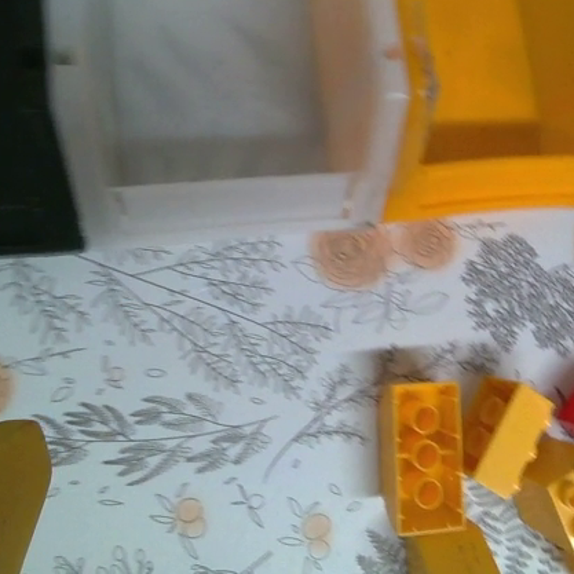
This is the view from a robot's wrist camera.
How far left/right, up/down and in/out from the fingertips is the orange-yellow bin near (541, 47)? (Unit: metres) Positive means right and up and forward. [0.125, 0.042, 0.233]
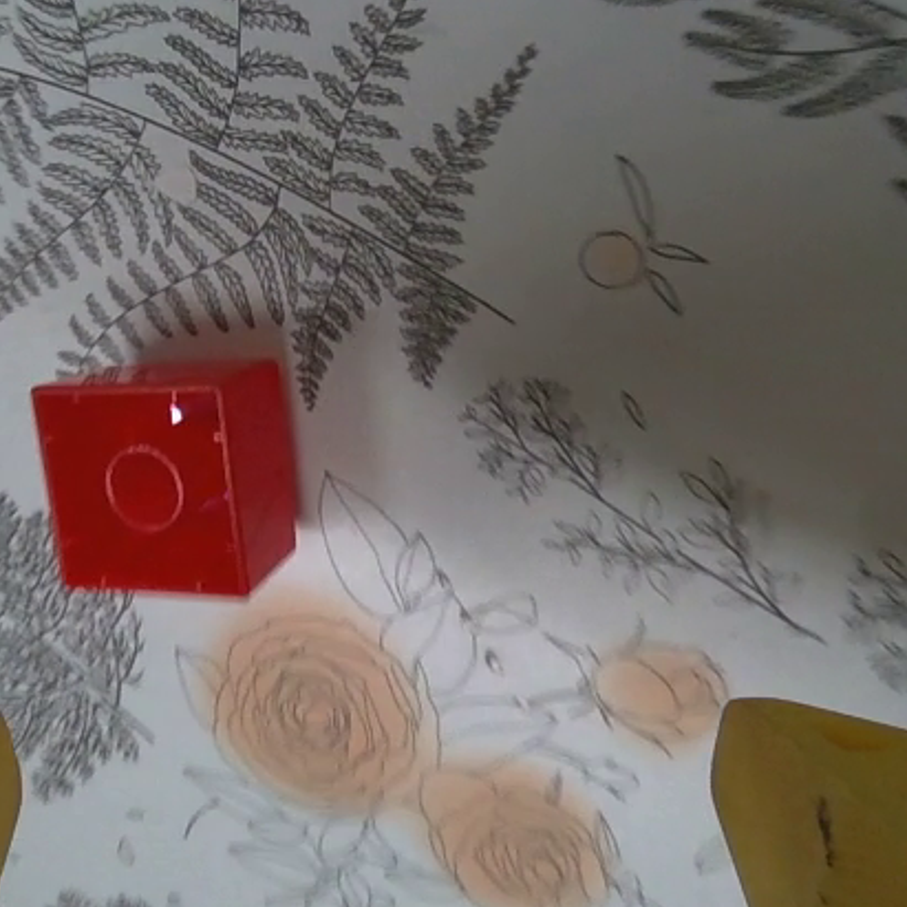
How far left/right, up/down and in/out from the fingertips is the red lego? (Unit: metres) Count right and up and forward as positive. [-0.027, 0.015, 0.038]
